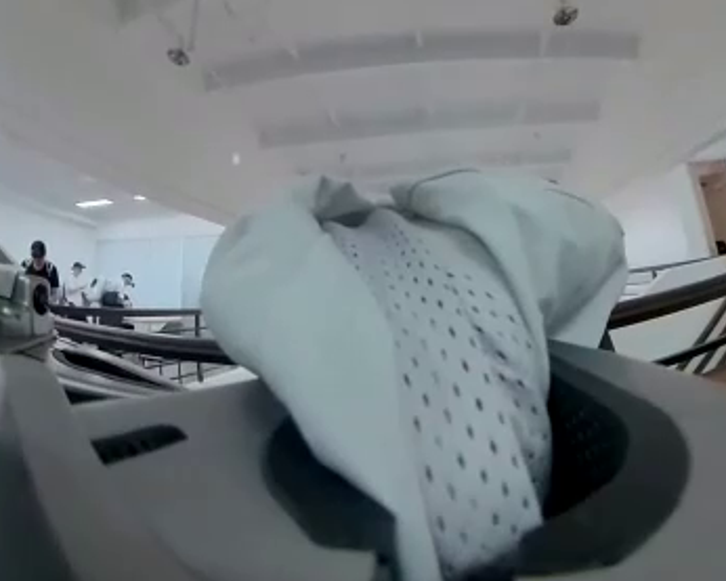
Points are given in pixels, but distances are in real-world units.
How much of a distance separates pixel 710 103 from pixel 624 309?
122.04 inches

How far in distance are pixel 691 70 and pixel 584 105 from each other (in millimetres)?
2142

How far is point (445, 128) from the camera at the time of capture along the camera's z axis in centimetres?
448.7

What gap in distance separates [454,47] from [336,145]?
277.8 centimetres

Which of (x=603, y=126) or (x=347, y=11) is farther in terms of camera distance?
(x=603, y=126)

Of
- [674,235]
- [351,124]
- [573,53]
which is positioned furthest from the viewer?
[351,124]

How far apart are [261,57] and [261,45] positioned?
22.2cm

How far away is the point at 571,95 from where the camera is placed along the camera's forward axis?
3.278m

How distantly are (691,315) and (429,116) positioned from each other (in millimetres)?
4352

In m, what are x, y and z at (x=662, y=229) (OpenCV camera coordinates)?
(4.321, -0.612, 3.261)

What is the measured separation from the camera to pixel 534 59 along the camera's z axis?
2.634m

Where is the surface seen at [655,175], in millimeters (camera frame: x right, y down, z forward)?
(3791, -1315, 2777)

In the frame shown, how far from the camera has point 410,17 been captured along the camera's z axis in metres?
2.453

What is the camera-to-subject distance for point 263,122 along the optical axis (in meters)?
4.694

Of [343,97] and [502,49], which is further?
[343,97]

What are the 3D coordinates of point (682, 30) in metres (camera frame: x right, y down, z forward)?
(3.047, -2.463, 1.303)

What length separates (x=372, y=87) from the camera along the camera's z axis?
3.692m

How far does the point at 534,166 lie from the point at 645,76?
3175mm

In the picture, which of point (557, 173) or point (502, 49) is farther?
point (557, 173)

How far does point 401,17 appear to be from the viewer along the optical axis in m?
2.464

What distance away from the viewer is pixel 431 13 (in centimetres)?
235.0

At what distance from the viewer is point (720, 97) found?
126.0 centimetres

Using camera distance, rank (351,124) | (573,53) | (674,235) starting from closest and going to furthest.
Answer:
(573,53)
(674,235)
(351,124)
